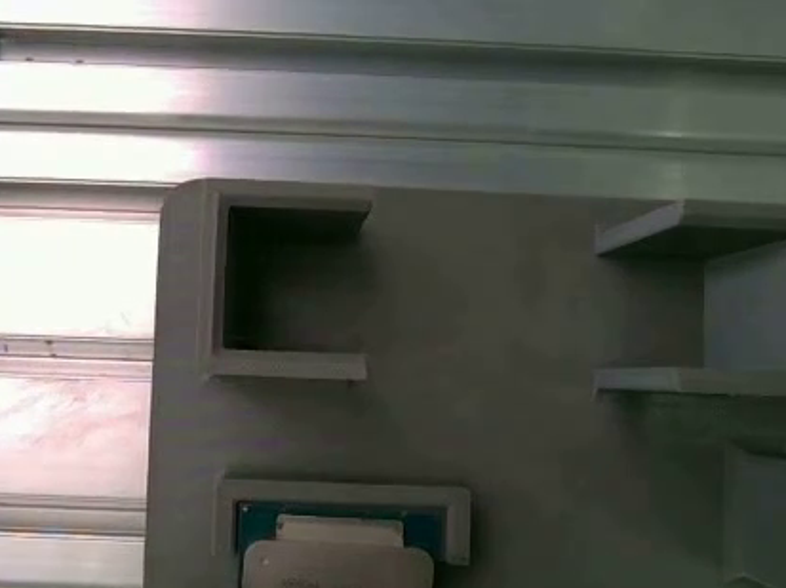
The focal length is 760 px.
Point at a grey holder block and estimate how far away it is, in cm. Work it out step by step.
Pixel: (773, 265)
Edge pixels: (717, 392), (721, 204)
Apparent span = sqrt((721 - 717)^2 + (392 - 204)^2) = 188 px
True span: about 3.8 cm
Distance from the camera = focal length * true span / apparent span = 760 * 3.8 / 188 = 15.4 cm
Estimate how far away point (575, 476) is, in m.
0.184
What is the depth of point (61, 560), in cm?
19.0
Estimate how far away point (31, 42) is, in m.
0.195
